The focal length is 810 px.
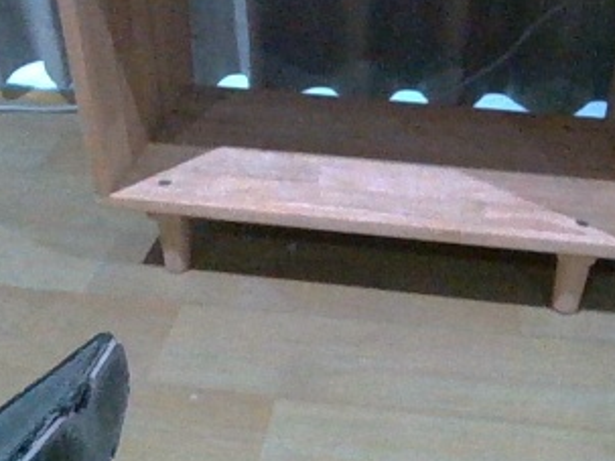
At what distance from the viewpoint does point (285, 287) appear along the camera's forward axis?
96.6 centimetres

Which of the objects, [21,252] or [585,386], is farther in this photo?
[21,252]

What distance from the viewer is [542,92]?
1.131 meters

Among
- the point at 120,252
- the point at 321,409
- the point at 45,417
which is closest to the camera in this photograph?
the point at 45,417

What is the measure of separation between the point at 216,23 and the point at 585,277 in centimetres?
62.6

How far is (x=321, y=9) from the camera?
1129 mm

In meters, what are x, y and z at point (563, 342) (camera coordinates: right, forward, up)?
(0.282, 0.876, -0.123)

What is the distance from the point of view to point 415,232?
0.887m

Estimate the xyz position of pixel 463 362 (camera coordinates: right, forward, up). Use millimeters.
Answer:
(167, 858, -140)

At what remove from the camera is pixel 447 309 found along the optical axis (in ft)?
3.034

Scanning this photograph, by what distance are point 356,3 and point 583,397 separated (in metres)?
0.599

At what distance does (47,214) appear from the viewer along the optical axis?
3.617ft

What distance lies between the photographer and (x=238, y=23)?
3.802 ft

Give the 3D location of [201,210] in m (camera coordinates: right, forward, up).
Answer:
(-0.116, 0.922, 0.023)

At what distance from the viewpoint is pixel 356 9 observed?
1104 mm

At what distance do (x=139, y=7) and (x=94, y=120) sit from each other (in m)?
0.152

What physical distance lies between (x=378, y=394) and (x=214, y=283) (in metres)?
0.255

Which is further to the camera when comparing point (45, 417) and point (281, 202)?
point (281, 202)

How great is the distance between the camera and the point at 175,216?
0.953m

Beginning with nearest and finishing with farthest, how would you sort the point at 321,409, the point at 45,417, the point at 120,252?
1. the point at 45,417
2. the point at 321,409
3. the point at 120,252

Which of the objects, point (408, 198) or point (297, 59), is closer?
point (408, 198)

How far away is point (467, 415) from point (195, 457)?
0.266 meters

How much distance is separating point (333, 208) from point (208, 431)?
0.276 meters
